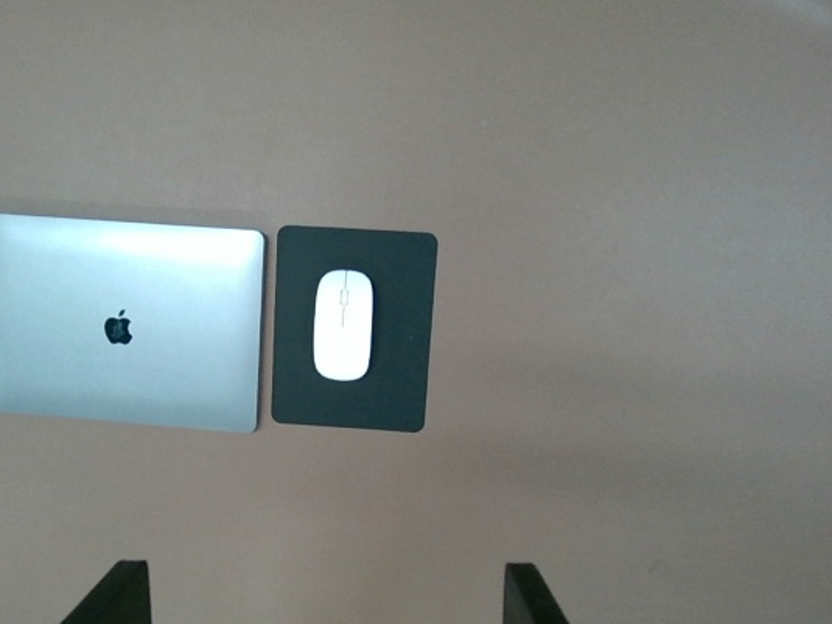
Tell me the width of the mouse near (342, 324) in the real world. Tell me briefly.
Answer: I'd put it at 59 mm.
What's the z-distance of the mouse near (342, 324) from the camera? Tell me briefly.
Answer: It's about 622 mm away.
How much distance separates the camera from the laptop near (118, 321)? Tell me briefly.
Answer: It's roughly 631 mm from the lens.
